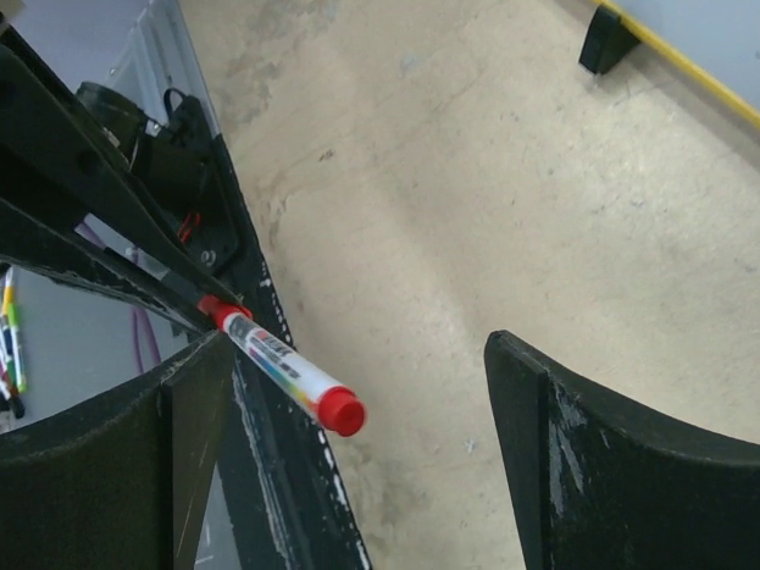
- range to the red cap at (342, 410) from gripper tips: 0.027 m.
